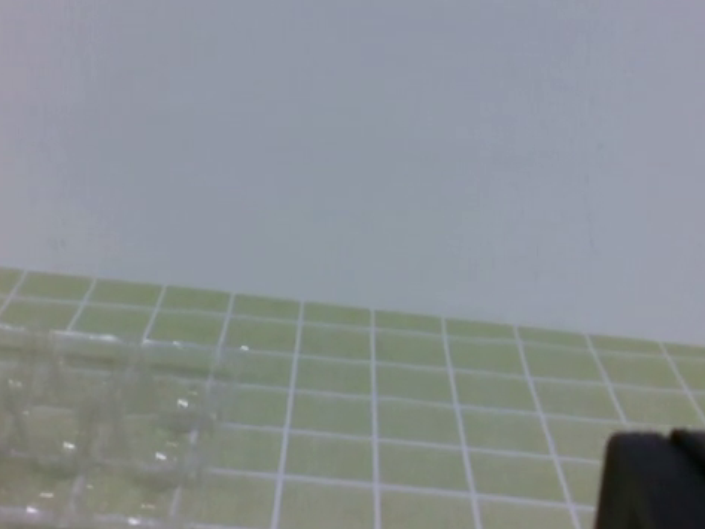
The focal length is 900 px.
From the viewpoint of this photo, pixel (567, 198) is 0.599 m away.
Pixel (67, 45) has a depth from the camera of 0.557 m.
From the viewpoint of this photo, pixel (146, 3) is 0.545 m away.
Pixel (495, 11) is at a depth of 0.546 m.
The scene depth at pixel (288, 137) is 0.580 m.
